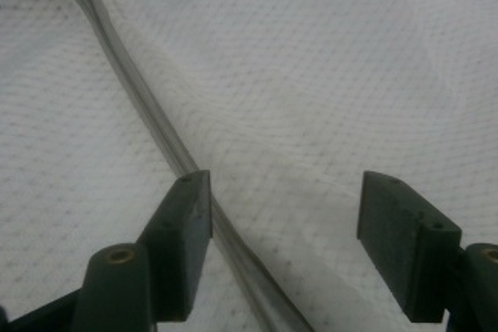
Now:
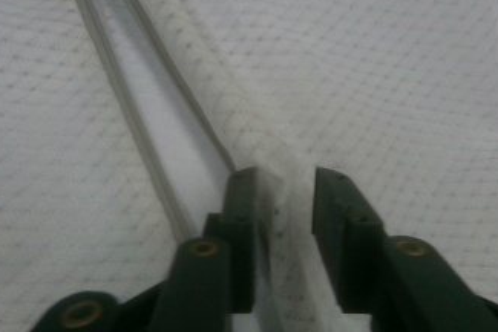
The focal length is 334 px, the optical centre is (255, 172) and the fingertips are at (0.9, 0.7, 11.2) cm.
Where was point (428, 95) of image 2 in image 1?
[383, 97]
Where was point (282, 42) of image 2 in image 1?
[266, 72]
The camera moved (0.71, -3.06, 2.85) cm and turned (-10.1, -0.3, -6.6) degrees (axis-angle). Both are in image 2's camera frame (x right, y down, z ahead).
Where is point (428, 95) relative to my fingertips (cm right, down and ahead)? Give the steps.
Same point in image 1: (383, 97)
Lens distortion: small
With the camera's turn undone = (383, 97) rotated by (10.1, 0.3, 6.6) degrees = (404, 48)
Shift in y = 48 - 95 = -47 px
Pixels from centre = 48 - 172 = -124 px
Depth = (focal length · move down - pixels from centre · move ahead) / shift = (334 · (-3.06) - (-124) · 2.85) / (-47) = (-1022.04 - (-353.4)) / (-47) = -668.64 / (-47) = 14.2 cm
Right of the camera = (x - centre x) · depth / focal length = (428 - 255) · 14.2 / 334 = 7.4 cm
Down from the camera = (y - centre y) · depth / focal length = (95 - 172) · 14.2 / 334 = -3.3 cm
From the fingertips = (right, down, depth) - fingertips = (7.4, -3.3, 14.2) - (0.9, 0.7, 11.2) = (6.5, -4.0, 3.0) cm
Would the fingertips close on that exact spot? no
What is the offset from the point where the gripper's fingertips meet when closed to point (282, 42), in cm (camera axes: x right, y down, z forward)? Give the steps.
Same point in image 1: (266, 72)
Lens distortion: small
With the camera's turn undone = (266, 72) rotated by (10.1, 0.3, 6.6) degrees = (284, 6)
Shift in y = 6 - 42 = -36 px
Pixels from centre = 6 - 172 = -166 px
Depth = (focal length · move down - pixels from centre · move ahead) / shift = (334 · (-3.06) - (-166) · 2.85) / (-36) = (-1022.04 - (-473.1)) / (-36) = -548.94 / (-36) = 15.2 cm
Right of the camera = (x - centre x) · depth / focal length = (282 - 255) · 15.2 / 334 = 1.2 cm
Down from the camera = (y - centre y) · depth / focal length = (42 - 172) · 15.2 / 334 = -5.9 cm
From the fingertips = (right, down, depth) - fingertips = (1.2, -5.9, 15.2) - (0.9, 0.7, 11.2) = (0.3, -6.6, 4.0) cm
Would the fingertips close on that exact spot? no
